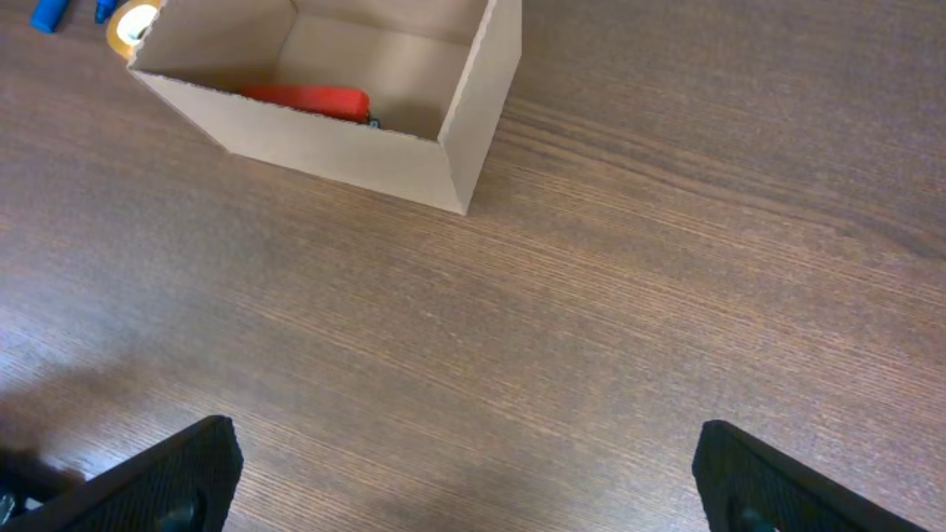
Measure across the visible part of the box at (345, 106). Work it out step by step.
True size ≈ 20.8 cm
Edges: (173, 106), (501, 106)
Size in the image = 501 − 173 = 328 px
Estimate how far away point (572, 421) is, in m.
0.292
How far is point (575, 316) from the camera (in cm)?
30.7
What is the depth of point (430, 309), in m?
0.319
